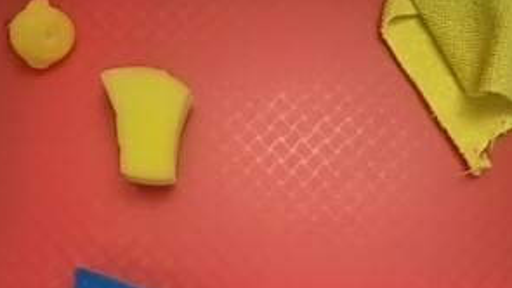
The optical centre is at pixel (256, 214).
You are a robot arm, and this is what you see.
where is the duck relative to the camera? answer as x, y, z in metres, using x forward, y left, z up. (0.298, 0.112, 0.096)
